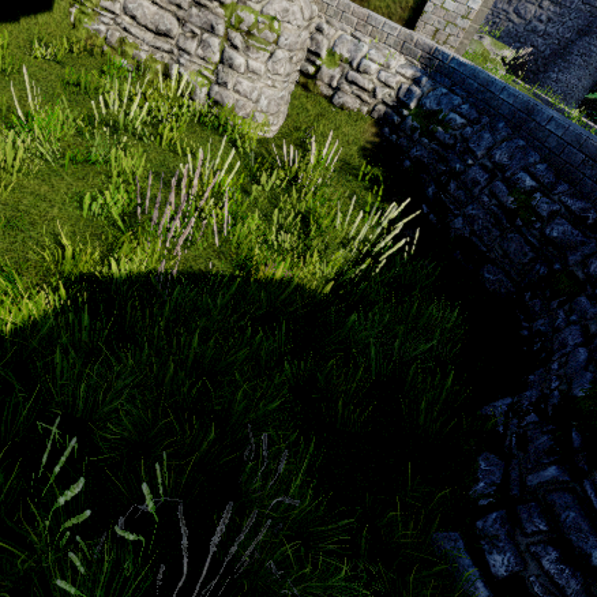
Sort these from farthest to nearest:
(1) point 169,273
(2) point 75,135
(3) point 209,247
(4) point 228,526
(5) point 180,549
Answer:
(2) point 75,135 → (3) point 209,247 → (1) point 169,273 → (4) point 228,526 → (5) point 180,549

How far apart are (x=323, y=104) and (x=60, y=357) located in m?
7.59

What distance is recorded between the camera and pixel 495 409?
14.3 feet

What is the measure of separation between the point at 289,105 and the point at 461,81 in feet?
10.9

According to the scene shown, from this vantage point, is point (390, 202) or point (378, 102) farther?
point (378, 102)

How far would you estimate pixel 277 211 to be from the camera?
6269mm

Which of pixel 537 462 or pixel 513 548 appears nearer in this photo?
pixel 513 548

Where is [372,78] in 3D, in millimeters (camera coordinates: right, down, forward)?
(1413, -4303, 8397)

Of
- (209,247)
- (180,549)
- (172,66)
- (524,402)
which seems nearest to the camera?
(180,549)

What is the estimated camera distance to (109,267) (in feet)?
14.9

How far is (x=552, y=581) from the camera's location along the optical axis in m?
3.15

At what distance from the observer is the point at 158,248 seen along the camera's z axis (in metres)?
4.60

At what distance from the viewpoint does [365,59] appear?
8.38 metres

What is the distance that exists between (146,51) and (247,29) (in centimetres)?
230

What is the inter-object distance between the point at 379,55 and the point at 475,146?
9.68 ft

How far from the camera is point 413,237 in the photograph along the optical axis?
7.43 m

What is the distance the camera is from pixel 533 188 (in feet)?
20.2

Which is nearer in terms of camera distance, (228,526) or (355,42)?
(228,526)

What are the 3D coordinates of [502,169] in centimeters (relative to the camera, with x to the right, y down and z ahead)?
(299, -193, 662)

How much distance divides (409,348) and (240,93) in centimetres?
591

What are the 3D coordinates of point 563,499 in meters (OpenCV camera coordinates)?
(1.74, 1.32, 3.11)

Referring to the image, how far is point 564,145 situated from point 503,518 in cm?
508

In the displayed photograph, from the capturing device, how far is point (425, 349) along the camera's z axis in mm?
5140
